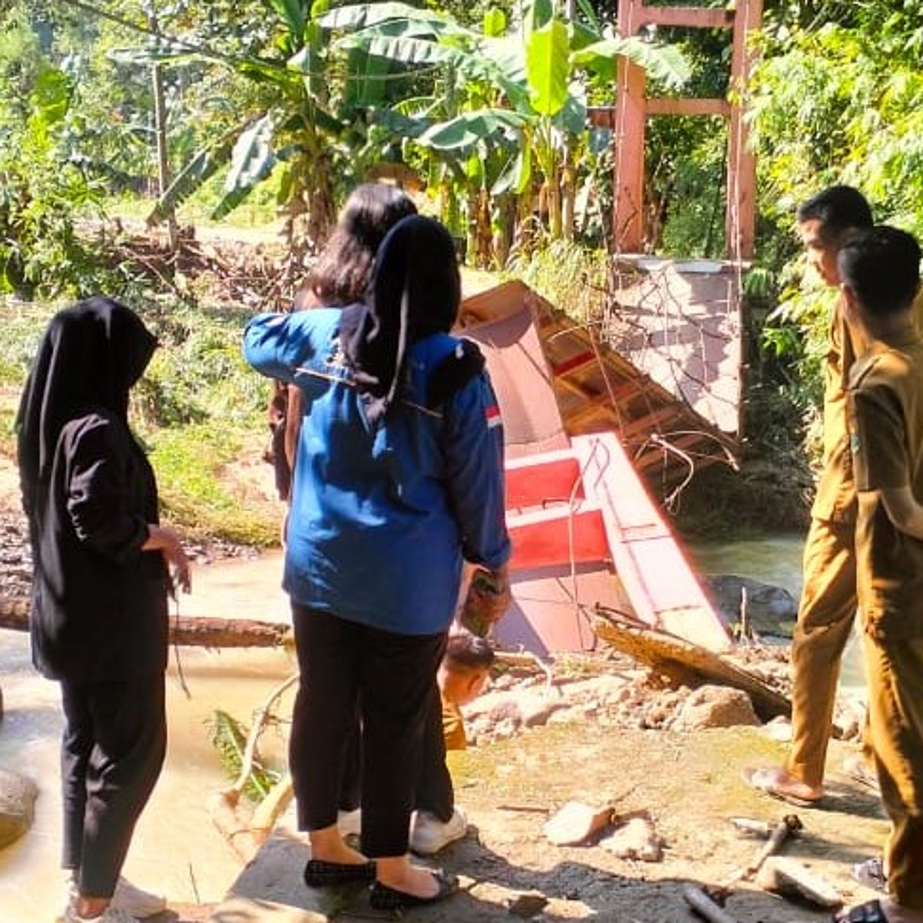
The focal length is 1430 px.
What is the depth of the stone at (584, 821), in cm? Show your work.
Edges: (546, 822), (611, 826)
Real size ≈ 18.1 cm
Size in pixels = √((611 − 546)² + (826 − 822)²) = 65 px
Depth = focal length × real size ÷ size in pixels = 1430 × 18.1 ÷ 65 = 398.2 cm
